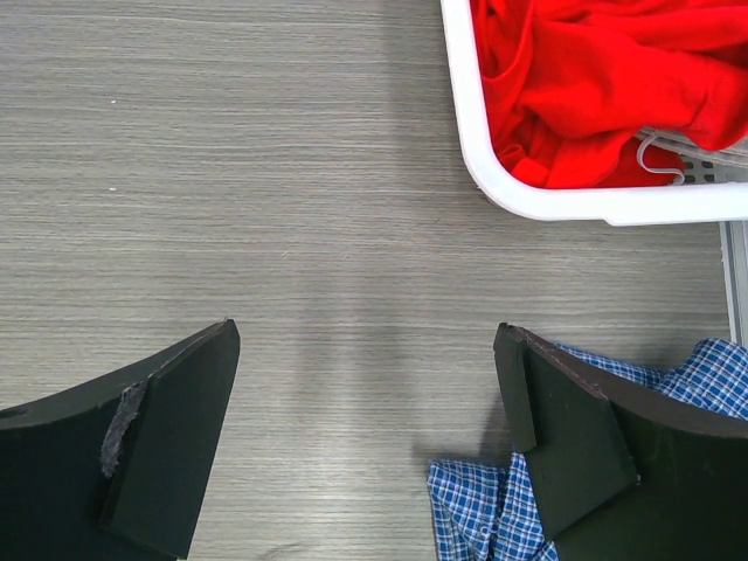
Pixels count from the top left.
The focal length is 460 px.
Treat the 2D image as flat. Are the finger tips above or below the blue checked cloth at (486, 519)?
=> above
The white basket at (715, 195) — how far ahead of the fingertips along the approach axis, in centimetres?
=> 7.8 centimetres
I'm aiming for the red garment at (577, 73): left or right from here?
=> right
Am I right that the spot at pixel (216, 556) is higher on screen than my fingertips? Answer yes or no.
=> no
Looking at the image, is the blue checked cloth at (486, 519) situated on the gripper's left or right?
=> right
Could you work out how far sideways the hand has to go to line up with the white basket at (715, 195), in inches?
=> right 6.1 inches
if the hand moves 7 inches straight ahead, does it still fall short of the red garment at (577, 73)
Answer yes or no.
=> no
